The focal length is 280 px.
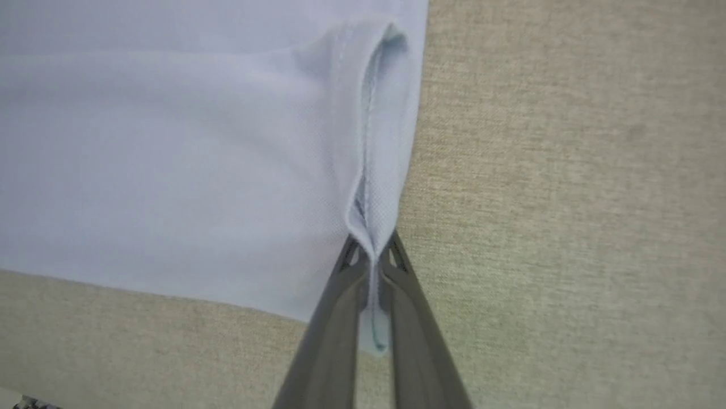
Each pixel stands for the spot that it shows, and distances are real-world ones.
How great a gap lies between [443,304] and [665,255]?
0.084 meters

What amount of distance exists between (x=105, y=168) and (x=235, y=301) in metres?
0.078

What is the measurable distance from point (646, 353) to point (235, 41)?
0.637 feet

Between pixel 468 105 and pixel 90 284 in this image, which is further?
pixel 90 284

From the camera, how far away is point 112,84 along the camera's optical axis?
109mm

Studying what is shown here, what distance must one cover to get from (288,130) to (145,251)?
8.0cm

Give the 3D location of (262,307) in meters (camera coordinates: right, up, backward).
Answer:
(-0.041, -0.043, -0.115)

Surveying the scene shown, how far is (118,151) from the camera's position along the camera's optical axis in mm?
113

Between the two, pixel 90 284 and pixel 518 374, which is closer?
pixel 518 374

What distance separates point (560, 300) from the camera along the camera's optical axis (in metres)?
0.099

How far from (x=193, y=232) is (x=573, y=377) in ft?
0.510

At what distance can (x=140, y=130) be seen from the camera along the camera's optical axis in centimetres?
11.1

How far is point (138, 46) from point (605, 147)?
0.598ft

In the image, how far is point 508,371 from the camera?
103 millimetres

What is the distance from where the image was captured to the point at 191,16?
0.349 ft

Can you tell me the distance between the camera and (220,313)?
11.8 cm

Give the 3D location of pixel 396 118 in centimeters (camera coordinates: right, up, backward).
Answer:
(1.2, 2.8, -9.5)

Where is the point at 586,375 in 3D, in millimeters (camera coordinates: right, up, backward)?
(82, -64, -99)

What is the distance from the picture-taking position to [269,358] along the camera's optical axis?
117 millimetres

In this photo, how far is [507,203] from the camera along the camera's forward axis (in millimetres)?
99
